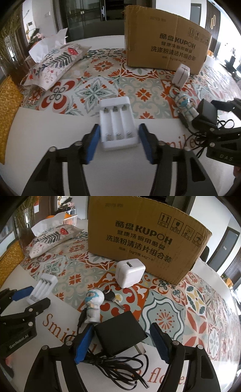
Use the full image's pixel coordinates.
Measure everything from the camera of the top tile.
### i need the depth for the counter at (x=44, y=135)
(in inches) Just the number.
4.6

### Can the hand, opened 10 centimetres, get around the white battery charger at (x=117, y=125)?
Yes

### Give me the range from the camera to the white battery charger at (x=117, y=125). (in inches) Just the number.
4.7

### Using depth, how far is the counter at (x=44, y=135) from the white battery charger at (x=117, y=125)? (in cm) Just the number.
13.1

